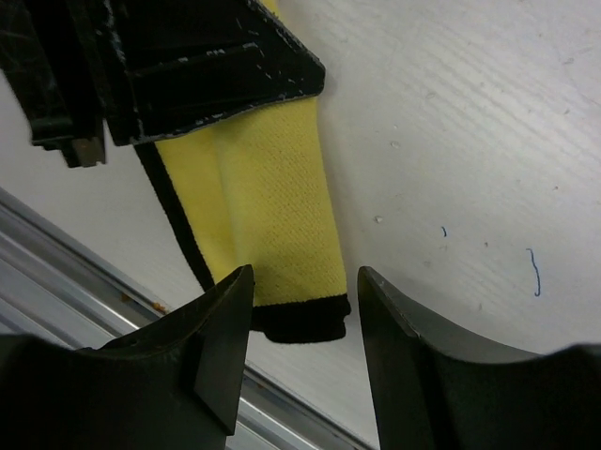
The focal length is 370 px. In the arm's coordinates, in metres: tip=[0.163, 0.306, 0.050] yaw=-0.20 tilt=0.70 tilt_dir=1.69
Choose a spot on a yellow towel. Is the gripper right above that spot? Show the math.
Yellow towel: pixel (240, 187)
Where the gripper would land: (310, 268)
Gap right in the image ≈ -0.030 m
Gap up in the image ≈ 0.034 m
Image right, in the arm's axes = (cos(yaw), sin(yaw)) = (cos(-0.20), sin(-0.20)) = (0.980, -0.199)
Image up, in the arm's axes = (-sin(yaw), cos(yaw)) = (0.199, 0.980)
Move = gap right × image right + gap up × image up = -0.030 × (0.980, -0.199) + 0.034 × (0.199, 0.980) = (-0.023, 0.039) m
New position = tip + move = (0.163, 0.306) + (-0.023, 0.039) = (0.140, 0.345) m
Length of the move = √((-0.023)² + 0.039²) = 0.045 m
Lined up (within 0.02 m)? 0.045 ≥ 0.02, so no
